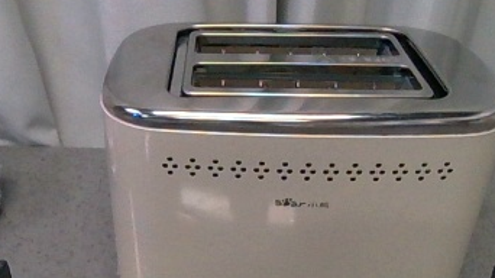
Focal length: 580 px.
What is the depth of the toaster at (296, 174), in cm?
35.3
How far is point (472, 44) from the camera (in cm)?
61.6
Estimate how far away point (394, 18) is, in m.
0.579
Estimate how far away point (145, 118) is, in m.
0.328
